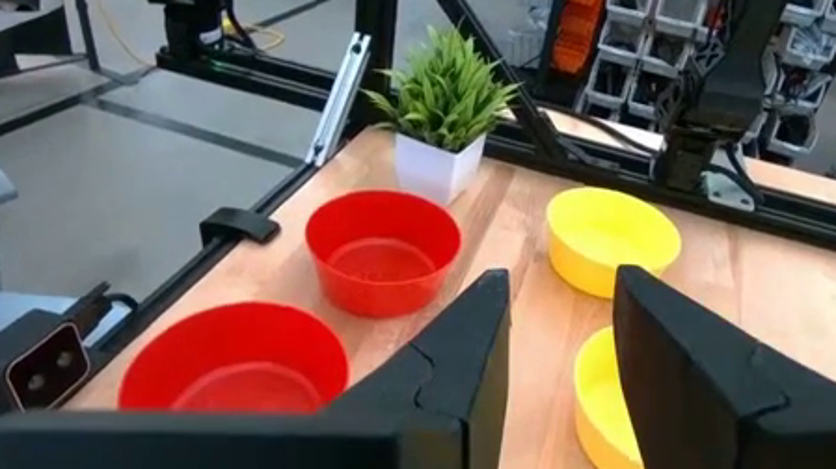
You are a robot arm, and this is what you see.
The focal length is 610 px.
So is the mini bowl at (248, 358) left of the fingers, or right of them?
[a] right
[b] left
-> b
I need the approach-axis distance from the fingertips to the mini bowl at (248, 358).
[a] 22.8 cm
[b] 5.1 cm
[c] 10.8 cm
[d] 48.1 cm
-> a
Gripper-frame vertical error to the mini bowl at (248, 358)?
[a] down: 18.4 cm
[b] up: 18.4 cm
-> a
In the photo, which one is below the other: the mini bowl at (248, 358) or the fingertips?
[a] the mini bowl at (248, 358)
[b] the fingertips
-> a
